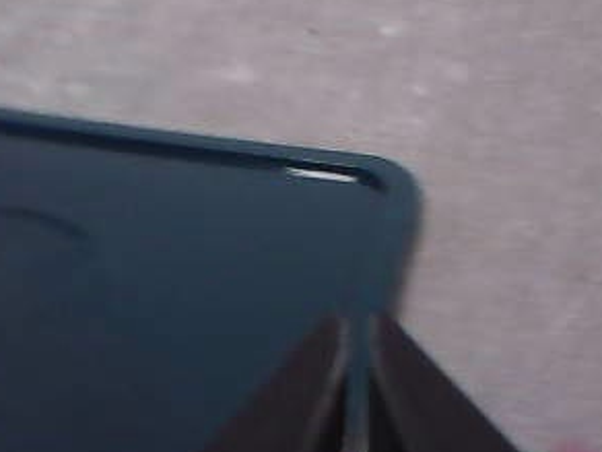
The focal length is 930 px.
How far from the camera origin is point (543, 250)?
33.0 centimetres

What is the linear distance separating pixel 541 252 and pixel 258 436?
255mm

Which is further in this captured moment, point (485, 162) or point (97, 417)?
point (485, 162)

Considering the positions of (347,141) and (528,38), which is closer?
(347,141)

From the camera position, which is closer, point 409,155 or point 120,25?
point 409,155

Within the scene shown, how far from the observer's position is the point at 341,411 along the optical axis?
0.348 feet

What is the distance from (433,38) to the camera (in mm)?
463

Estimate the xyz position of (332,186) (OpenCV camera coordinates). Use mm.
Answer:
(12, -15, 357)

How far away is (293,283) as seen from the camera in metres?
0.315

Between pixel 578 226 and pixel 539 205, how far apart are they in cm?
1.8

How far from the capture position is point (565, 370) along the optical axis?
0.937 feet

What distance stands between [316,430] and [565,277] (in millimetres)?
245

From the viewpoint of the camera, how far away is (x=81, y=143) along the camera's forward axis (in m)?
0.384

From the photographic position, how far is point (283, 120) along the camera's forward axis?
402mm

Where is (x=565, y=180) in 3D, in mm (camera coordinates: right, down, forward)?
(105, -18, 363)

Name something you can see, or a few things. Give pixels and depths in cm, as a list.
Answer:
- tray (27,287): 31.7 cm

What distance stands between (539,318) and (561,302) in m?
0.011

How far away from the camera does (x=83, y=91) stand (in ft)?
1.394
